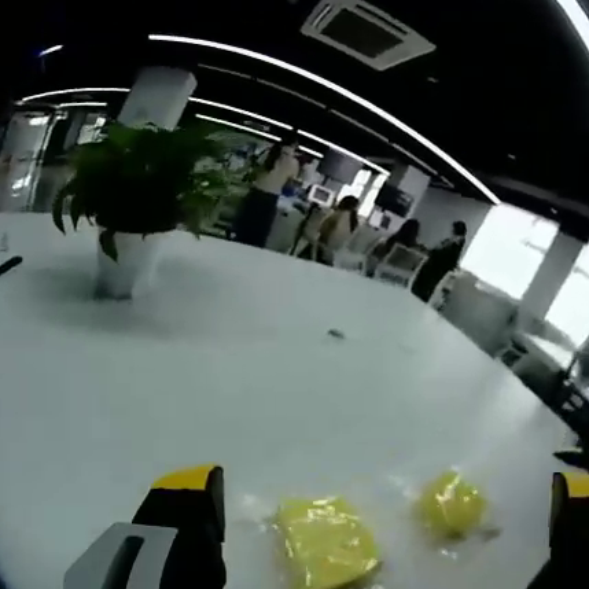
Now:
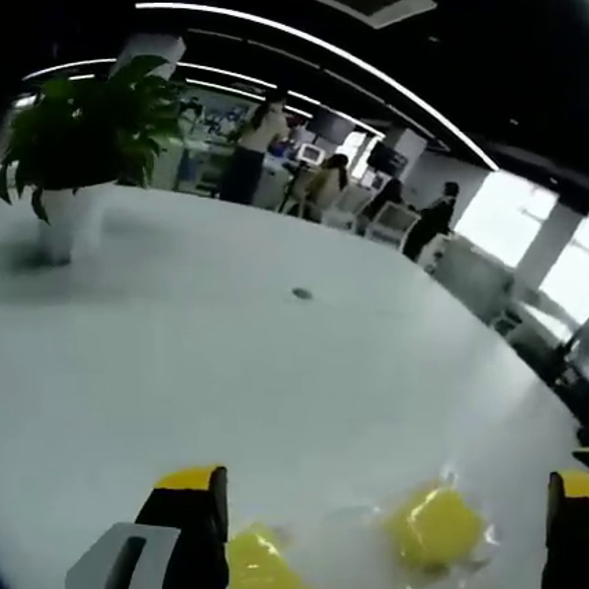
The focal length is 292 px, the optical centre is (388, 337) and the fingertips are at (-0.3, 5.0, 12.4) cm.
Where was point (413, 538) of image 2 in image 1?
[437, 508]
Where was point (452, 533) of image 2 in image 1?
[469, 505]
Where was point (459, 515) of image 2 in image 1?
[473, 494]
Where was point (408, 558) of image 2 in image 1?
[435, 522]
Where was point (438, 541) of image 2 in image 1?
[458, 511]
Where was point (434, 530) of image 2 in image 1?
[454, 503]
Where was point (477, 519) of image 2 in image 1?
[487, 501]
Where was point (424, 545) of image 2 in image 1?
[446, 514]
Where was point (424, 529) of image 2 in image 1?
[446, 501]
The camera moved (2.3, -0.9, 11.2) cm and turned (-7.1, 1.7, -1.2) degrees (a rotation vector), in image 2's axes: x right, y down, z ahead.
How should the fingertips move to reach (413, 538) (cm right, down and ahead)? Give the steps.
Same point in image 1: (437, 508)
Lens distortion: too large to triangulate
Depth ~ 19.3 cm
Right of the camera ~ 2.0 cm
Down from the camera ~ 16.2 cm
From the fingertips = (right, down, depth) - fingertips = (2.0, 16.2, 19.3) - (-0.3, 5.0, 12.4) = (2.3, 11.2, 6.9) cm
Would the fingertips close on that exact spot? no
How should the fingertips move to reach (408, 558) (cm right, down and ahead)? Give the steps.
Same point in image 1: (435, 522)
Lens distortion: too large to triangulate
Depth ~ 18.9 cm
Right of the camera ~ 1.6 cm
Down from the camera ~ 18.1 cm
From the fingertips = (right, down, depth) - fingertips = (1.6, 18.1, 18.9) - (-0.3, 5.0, 12.4) = (1.9, 13.1, 6.5) cm
Would the fingertips close on that exact spot? no
